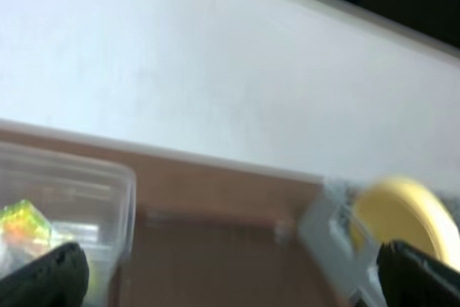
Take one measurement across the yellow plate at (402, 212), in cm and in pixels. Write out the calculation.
Physical span ≈ 13.5 cm
Edge pixels: (360, 196), (459, 235)
Apparent span = √((459 - 360)² + (235 - 196)²) = 106 px
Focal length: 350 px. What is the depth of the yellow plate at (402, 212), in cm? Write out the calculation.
Distance from the camera = focal length × physical span / apparent span = 350 × 13.5 / 106 = 44.6 cm
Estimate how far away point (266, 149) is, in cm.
75.5
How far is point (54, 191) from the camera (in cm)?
50.4
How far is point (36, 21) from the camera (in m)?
0.54
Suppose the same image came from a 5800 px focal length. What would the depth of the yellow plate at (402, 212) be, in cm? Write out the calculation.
Distance from the camera = focal length × physical span / apparent span = 5800 × 13.5 / 106 = 738.7 cm
